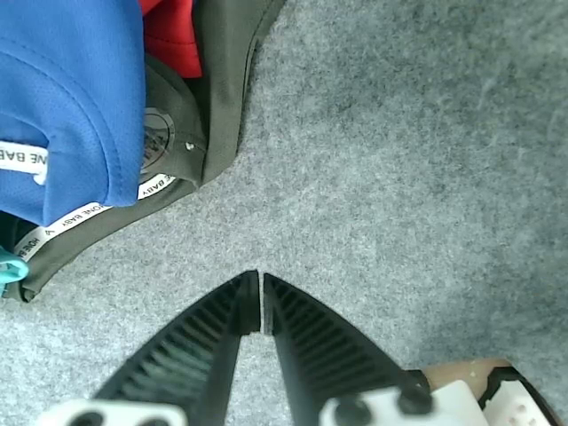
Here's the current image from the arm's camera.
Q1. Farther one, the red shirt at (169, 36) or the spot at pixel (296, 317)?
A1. red shirt at (169, 36)

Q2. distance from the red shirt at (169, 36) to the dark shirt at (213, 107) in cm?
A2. 3.6

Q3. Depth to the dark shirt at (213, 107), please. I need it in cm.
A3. 19.6

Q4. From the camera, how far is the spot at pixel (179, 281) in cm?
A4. 23.8

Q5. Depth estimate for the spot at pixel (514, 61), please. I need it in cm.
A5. 19.0

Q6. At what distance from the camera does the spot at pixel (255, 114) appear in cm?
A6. 20.8

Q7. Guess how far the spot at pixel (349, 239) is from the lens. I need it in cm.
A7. 21.9

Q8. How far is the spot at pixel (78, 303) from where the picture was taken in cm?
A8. 24.9

